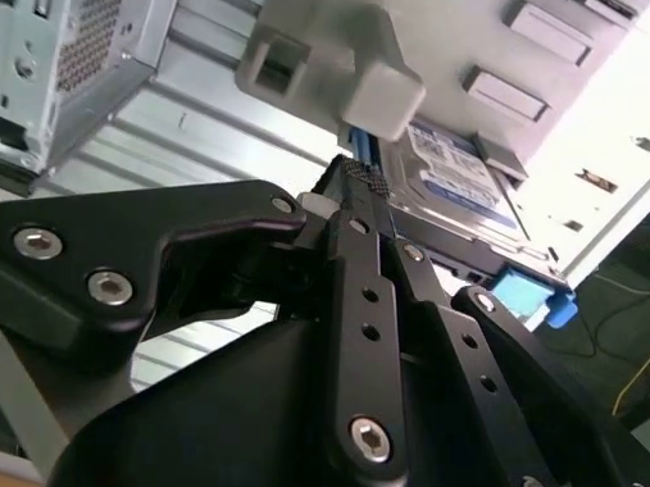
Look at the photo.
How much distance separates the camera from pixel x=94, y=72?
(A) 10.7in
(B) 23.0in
A
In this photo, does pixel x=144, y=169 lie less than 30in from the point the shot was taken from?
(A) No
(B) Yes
B
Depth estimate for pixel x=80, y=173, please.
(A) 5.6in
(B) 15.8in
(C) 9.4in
B
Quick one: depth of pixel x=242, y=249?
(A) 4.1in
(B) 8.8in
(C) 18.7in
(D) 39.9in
A
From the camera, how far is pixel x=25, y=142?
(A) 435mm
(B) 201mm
B
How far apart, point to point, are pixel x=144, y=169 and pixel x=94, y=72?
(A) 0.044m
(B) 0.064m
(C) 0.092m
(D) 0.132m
D
